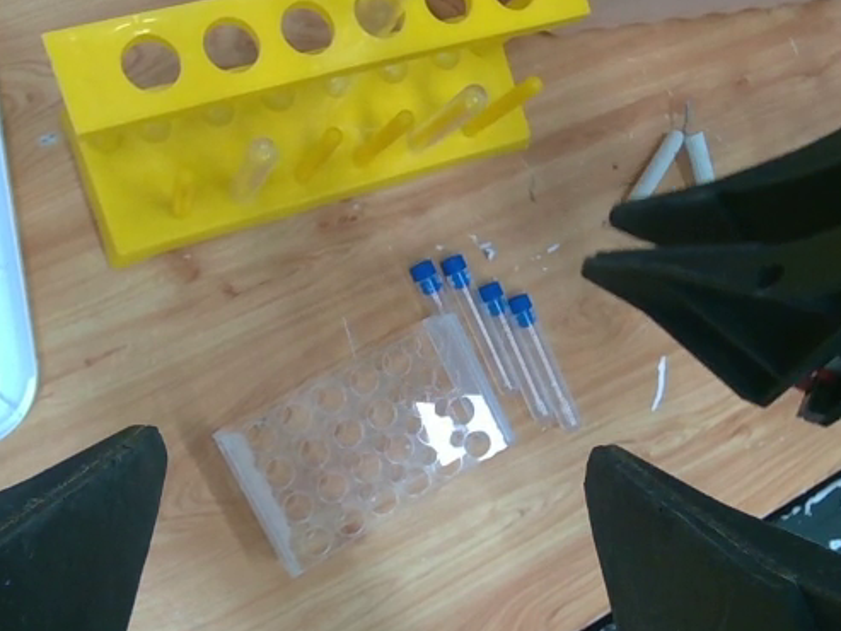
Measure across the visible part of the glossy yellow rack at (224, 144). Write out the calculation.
True span ~ 23.0 cm
Edge pixels: (74, 152), (502, 44)
Apparent span = sqrt((502 - 74)**2 + (152 - 44)**2) = 441 px
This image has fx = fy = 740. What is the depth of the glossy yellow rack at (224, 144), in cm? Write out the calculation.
Depth = focal length * true span / apparent span = 740 * 23.0 / 441 = 38.6 cm
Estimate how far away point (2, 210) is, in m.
0.334
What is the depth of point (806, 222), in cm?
23.0
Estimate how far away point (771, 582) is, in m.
0.079
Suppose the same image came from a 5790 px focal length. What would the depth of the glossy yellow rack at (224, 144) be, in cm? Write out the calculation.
Depth = focal length * true span / apparent span = 5790 * 23.0 / 441 = 302.0 cm
